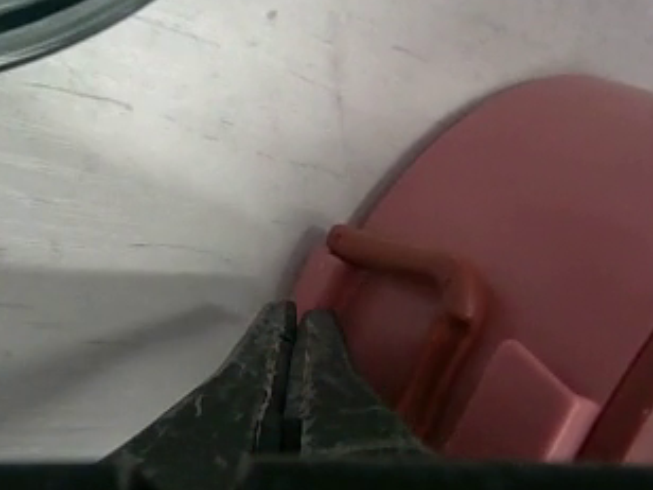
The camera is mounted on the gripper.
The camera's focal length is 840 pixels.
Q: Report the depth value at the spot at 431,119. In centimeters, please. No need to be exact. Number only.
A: 17
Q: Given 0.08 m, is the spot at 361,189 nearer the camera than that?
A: no
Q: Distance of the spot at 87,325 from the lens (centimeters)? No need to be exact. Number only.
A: 14
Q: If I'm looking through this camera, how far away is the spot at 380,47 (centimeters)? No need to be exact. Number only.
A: 16
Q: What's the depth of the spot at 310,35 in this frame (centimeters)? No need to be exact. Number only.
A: 14
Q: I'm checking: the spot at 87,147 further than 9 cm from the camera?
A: yes
